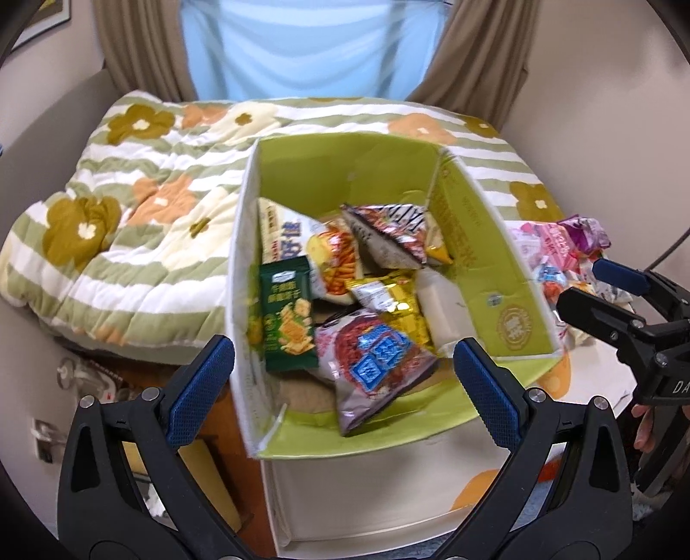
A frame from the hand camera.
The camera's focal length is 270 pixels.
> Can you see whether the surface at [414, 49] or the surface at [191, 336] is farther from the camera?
The surface at [414, 49]
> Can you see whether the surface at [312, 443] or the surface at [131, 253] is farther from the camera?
The surface at [131, 253]
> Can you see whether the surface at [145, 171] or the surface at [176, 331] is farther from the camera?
The surface at [145, 171]
